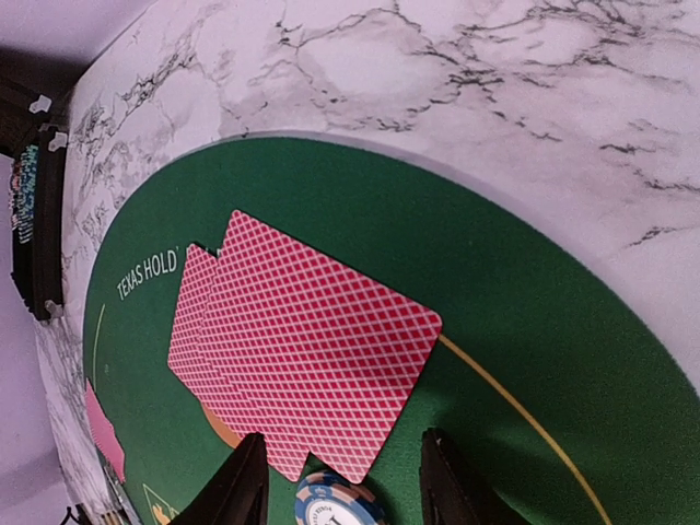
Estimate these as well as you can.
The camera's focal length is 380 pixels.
the point at x=515, y=146 depth (centimetres) ... 8.3
the point at x=171, y=280 depth estimate (centimetres) ... 17.2
measured depth of the point at x=412, y=263 (centimetres) ... 9.8
distance camera to the point at x=43, y=450 (centimetres) ... 56.1
real distance the point at x=43, y=450 to the point at x=171, y=280 (centimetres) ... 78.8
nearer to lens (the point at x=496, y=120 / the point at x=323, y=181) ... point at x=496, y=120
dist the point at x=391, y=290 to the point at x=496, y=120 (centimetres) ... 5.3
depth at the point at x=391, y=290 (centimetres) ... 10.2
